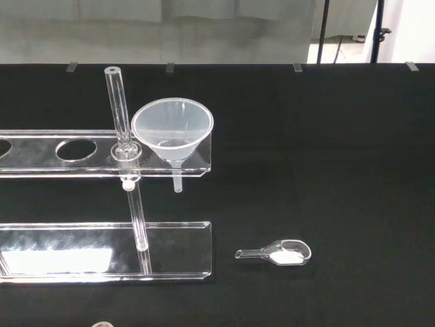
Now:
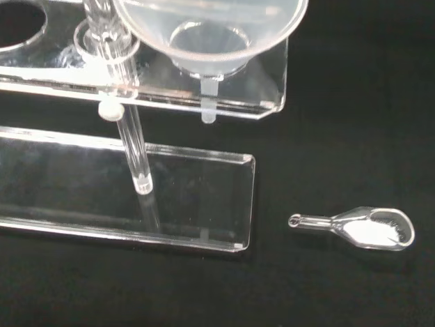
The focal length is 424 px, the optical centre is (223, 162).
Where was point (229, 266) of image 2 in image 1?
[200, 286]
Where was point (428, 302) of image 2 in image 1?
[325, 292]
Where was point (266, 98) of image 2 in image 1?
[203, 166]
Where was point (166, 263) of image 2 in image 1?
[160, 289]
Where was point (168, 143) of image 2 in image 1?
[157, 220]
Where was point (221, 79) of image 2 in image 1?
[181, 161]
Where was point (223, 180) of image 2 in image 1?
[192, 238]
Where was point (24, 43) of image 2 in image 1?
[86, 157]
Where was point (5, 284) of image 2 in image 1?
[58, 312]
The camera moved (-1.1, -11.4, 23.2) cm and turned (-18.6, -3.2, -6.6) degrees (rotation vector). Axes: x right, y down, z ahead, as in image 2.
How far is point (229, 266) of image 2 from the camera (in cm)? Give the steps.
In image 1: (200, 286)
Lens distortion: small
Corrected for the turn = (200, 286) rotated by (18.6, 3.2, 6.6) degrees = (219, 143)
Shift in y = 143 − 266 = -123 px
Pixels from centre = 143 − 162 = -19 px
Depth = (focal length × move down − pixels from centre × move ahead) ÷ shift = (424 × (-11.4) − (-19) × 23.2) ÷ (-123) = (-4833.6 − (-440.8)) ÷ (-123) = -4392.8 ÷ (-123) = 35.7 cm
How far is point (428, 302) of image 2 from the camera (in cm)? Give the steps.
In image 1: (325, 292)
Lens distortion: small
Corrected for the turn = (325, 292) rotated by (18.6, 3.2, 6.6) degrees = (338, 163)
Shift in y = 163 − 302 = -139 px
Pixels from centre = 163 − 162 = 1 px
Depth = (focal length × move down − pixels from centre × move ahead) ÷ shift = (424 × (-11.4) − 1 × 23.2) ÷ (-139) = (-4833.6 − 23.2) ÷ (-139) = -4856.8 ÷ (-139) = 34.9 cm
